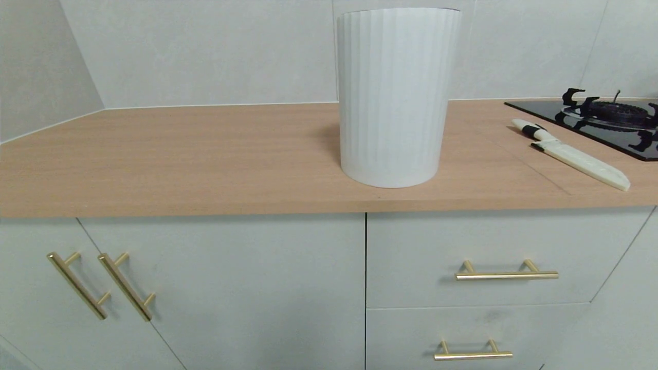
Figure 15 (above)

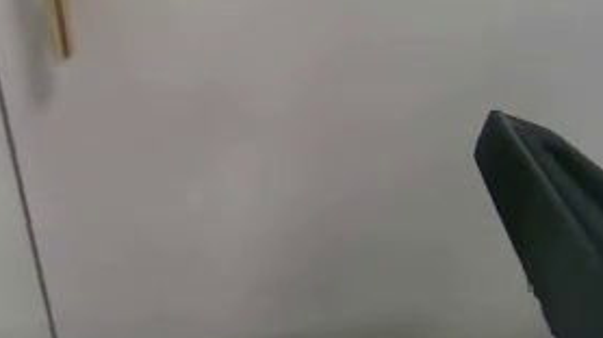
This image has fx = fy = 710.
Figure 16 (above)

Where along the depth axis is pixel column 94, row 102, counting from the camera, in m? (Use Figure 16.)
Maybe 0.371 meters.
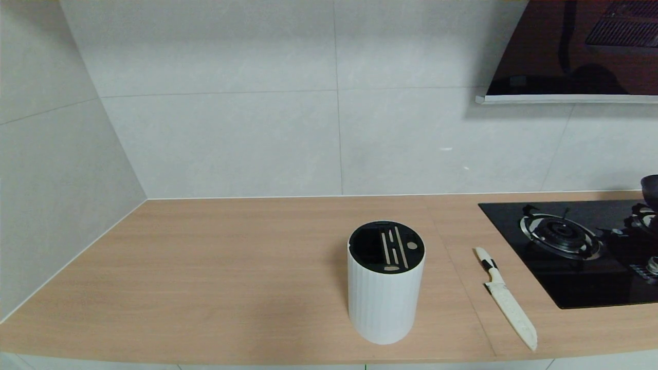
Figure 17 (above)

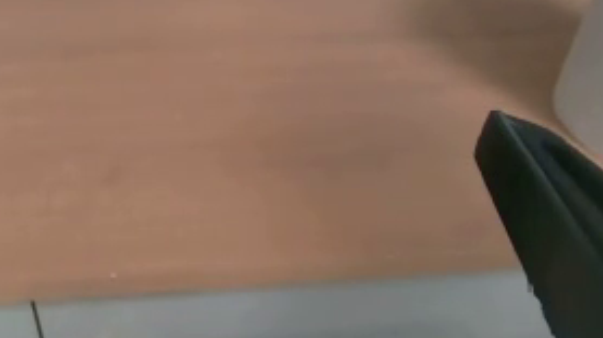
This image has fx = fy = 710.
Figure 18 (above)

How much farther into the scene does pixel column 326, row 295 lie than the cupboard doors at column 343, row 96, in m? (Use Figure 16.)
I'd say 0.122 meters.
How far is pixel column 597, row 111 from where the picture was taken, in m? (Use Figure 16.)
0.449 meters.
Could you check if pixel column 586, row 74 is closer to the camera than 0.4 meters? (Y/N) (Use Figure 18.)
N
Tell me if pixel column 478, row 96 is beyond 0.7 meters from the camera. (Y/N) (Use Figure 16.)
N
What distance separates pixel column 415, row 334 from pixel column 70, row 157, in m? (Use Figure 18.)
Straight line: 0.262 meters.
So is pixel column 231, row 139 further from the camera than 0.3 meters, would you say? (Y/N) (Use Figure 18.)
Y
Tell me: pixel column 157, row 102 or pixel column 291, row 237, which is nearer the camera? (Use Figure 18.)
Pixel column 291, row 237, by the look of it.
